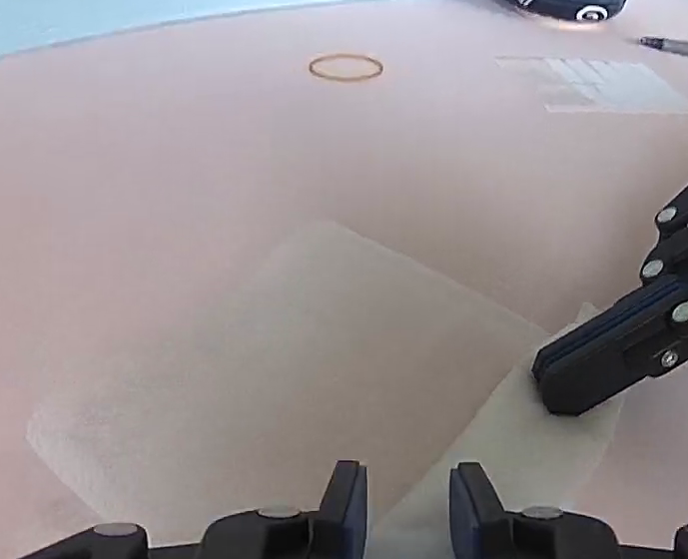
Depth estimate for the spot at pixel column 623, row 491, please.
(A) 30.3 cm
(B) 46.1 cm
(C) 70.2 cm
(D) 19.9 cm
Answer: (D)
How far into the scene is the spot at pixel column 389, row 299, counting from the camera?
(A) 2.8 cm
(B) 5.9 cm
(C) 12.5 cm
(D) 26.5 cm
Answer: (D)
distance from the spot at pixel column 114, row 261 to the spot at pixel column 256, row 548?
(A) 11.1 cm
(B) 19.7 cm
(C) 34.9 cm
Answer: (B)
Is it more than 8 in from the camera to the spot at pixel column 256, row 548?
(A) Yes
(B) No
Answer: (B)
